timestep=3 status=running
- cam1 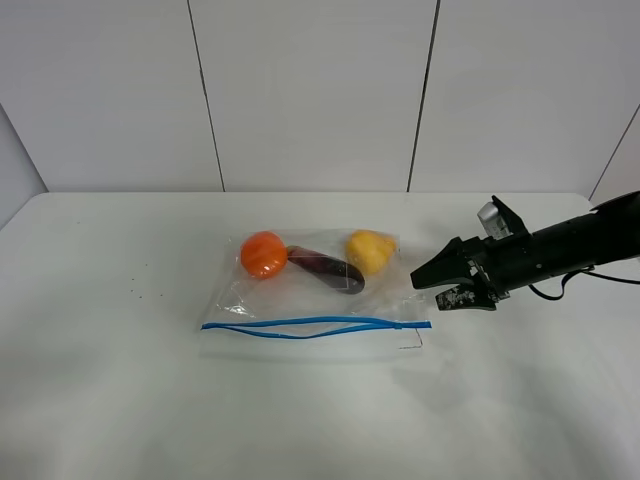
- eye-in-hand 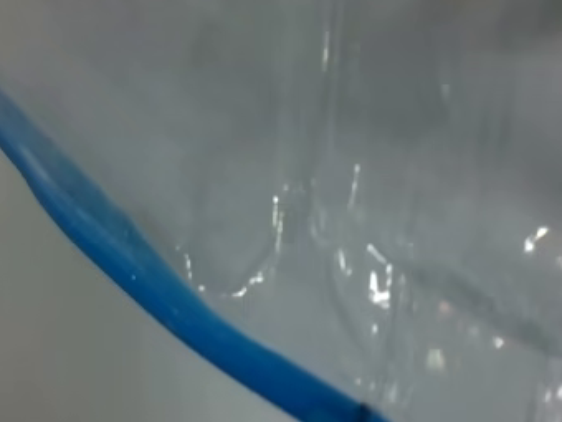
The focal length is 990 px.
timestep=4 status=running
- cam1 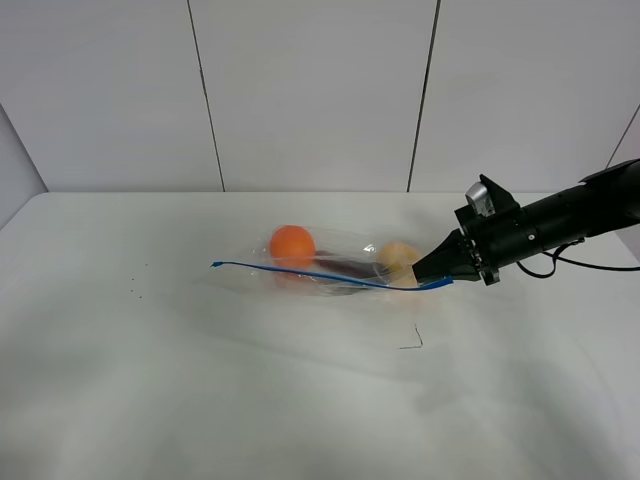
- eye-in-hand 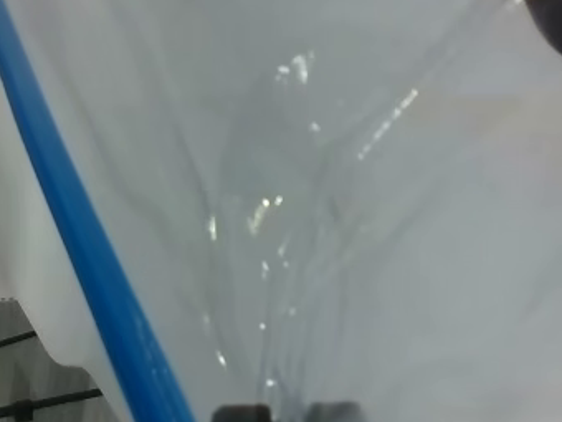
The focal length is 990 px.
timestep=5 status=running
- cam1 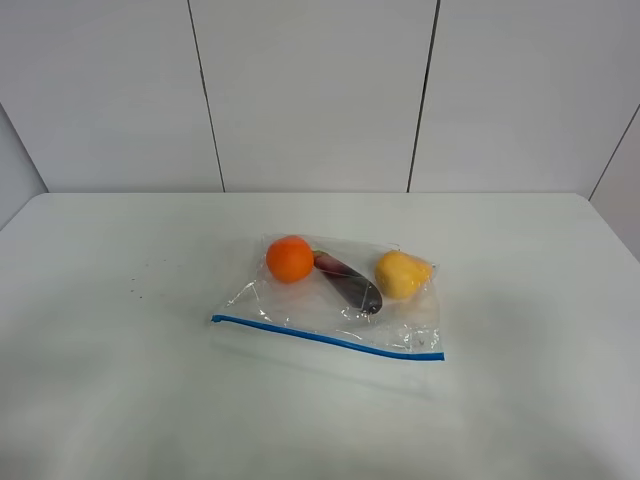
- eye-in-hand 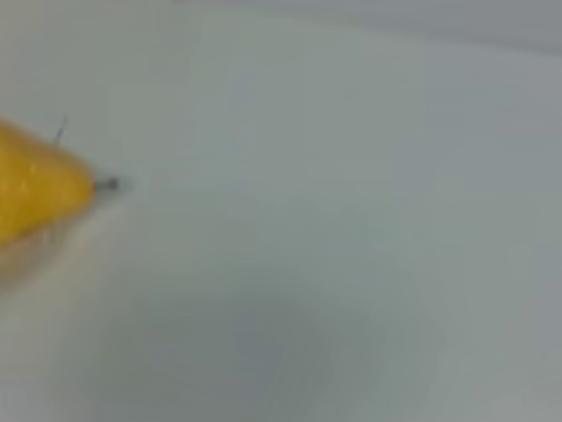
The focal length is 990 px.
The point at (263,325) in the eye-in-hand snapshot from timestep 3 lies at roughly twenty-nine centimetres from the camera.
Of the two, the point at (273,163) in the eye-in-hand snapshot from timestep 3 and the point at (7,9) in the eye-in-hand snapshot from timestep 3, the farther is the point at (7,9) in the eye-in-hand snapshot from timestep 3.
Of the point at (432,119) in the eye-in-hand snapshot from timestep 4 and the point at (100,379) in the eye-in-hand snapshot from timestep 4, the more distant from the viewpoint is the point at (100,379) in the eye-in-hand snapshot from timestep 4.
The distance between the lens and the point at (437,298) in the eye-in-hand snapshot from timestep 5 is fifty-five centimetres.
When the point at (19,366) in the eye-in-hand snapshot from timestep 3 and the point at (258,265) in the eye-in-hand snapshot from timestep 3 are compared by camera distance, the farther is the point at (19,366) in the eye-in-hand snapshot from timestep 3.
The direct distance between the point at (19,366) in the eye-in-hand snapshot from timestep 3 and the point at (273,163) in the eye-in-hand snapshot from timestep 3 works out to nineteen centimetres.
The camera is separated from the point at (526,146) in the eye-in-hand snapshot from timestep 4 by twenty-eight centimetres.
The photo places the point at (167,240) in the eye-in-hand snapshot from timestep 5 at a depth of fifty-six centimetres.
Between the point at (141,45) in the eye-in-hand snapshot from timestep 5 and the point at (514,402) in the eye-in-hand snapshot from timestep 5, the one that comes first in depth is the point at (514,402) in the eye-in-hand snapshot from timestep 5.
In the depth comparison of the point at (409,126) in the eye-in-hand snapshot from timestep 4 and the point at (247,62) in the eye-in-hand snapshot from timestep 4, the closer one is the point at (409,126) in the eye-in-hand snapshot from timestep 4.
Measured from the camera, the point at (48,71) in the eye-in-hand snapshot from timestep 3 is forty-one centimetres away.
